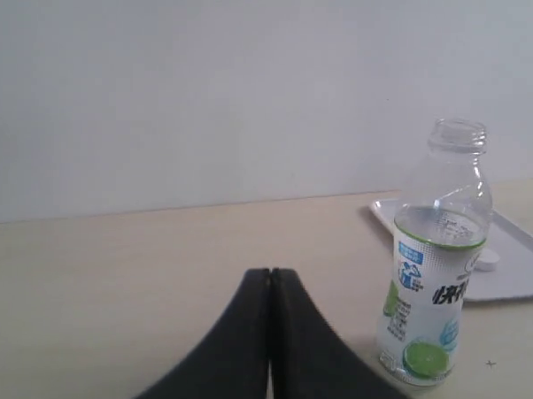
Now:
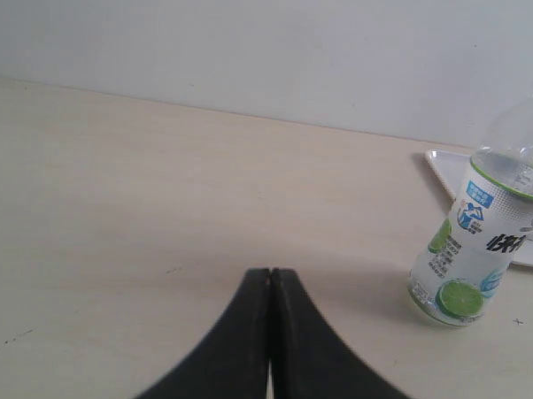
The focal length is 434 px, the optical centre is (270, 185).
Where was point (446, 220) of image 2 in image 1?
[392, 281]
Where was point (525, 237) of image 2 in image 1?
[465, 282]
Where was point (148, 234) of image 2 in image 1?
[98, 367]
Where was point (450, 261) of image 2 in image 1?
[405, 322]
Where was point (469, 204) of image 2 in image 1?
[405, 263]
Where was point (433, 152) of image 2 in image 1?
[377, 202]
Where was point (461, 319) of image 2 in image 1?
[433, 378]
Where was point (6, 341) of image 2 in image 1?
out of view
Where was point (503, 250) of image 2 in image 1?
[448, 301]
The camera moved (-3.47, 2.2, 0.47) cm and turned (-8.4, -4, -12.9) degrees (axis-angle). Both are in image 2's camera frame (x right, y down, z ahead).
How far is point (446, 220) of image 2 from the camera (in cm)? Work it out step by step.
Same point in image 1: (392, 281)
Lens distortion: small
With the camera's turn undone = (392, 281) rotated by (8.4, 4, 12.9) degrees = (404, 246)
Parallax in x = 404 − 446 = -42 px
Pixels from centre = 404 − 270 = 134 px
Depth = (focal length × move right − pixels from centre × move ahead) ÷ parallax = (434 × (-3.47) − 134 × 0.47) ÷ (-42) = (-1505.98 − 62.98) ÷ (-42) = -1568.96 ÷ (-42) = 37.4 cm
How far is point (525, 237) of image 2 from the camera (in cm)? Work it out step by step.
Same point in image 1: (465, 282)
Lens distortion: small
With the camera's turn undone = (465, 282) rotated by (8.4, 4, 12.9) degrees = (476, 264)
Parallax in x = 476 − 525 = -49 px
Pixels from centre = 476 − 270 = 206 px
Depth = (focal length × move right − pixels from centre × move ahead) ÷ parallax = (434 × (-3.47) − 206 × 0.47) ÷ (-49) = (-1505.98 − 96.82) ÷ (-49) = -1602.8 ÷ (-49) = 32.7 cm
